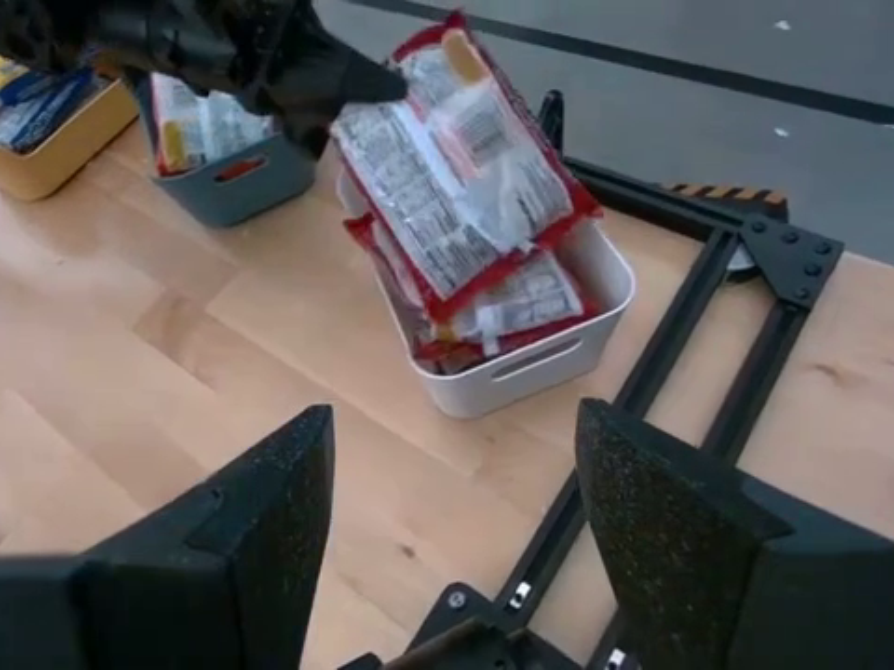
1. For this frame, decide whether the end effector is aligned with the white bin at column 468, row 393 to within 4.7 centimetres. Write 1 for yes and 0 for no.
0
2. Before grasping the dark red-and-white Maruchan packet at column 464, row 183, does the gripper need to go left? Write 1 for yes and 0 for no.
0
3. The white bin: still ahead of the fingertips after they advance 10 centimetres in the direction they face? Write 1 for yes and 0 for no.
1
